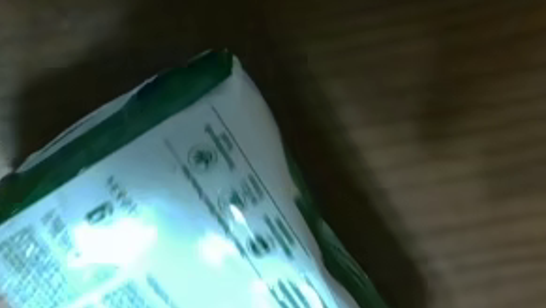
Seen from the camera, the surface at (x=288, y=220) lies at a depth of 10.0 centimetres.
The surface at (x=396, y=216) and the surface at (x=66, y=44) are 7.6 centimetres apart.
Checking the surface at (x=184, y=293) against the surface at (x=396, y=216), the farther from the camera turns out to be the surface at (x=396, y=216).
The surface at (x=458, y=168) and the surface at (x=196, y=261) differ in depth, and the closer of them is the surface at (x=196, y=261).
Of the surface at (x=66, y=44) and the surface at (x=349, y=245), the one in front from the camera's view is the surface at (x=66, y=44).
